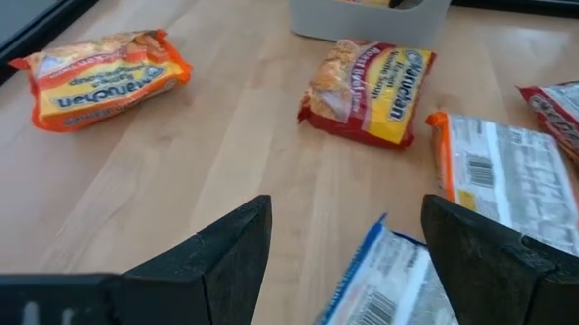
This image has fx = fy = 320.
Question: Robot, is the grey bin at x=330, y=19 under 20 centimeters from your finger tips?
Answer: Nope

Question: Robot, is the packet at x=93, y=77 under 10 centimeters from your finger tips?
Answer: Nope

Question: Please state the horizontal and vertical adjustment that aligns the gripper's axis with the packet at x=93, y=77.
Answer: 22.2 centimeters left, 2.4 centimeters up

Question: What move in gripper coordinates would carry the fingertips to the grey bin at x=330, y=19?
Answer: 0.2 centimeters right, 7.8 centimeters up, 29.6 centimeters forward

